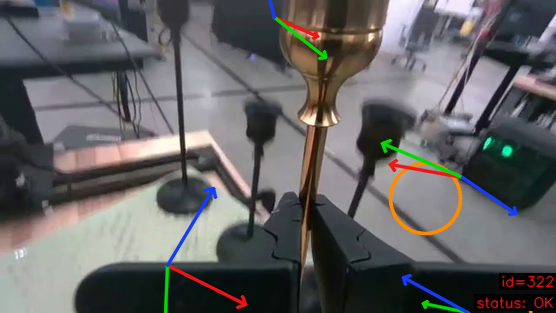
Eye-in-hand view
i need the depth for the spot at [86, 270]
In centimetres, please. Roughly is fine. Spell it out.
twenty-six centimetres

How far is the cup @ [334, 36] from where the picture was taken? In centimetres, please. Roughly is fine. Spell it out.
seven centimetres

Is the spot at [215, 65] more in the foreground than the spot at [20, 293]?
nope

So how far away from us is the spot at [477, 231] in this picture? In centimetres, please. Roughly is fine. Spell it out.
one hundred ninety-one centimetres

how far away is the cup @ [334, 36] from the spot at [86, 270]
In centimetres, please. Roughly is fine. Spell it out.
thirty centimetres

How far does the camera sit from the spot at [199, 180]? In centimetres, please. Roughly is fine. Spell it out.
thirty-six centimetres

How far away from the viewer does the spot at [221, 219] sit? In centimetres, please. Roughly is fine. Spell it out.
thirty-four centimetres

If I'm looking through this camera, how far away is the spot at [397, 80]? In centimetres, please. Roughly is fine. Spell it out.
four hundred fifty-seven centimetres

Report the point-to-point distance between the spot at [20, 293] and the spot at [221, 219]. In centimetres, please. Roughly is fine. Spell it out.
nineteen centimetres

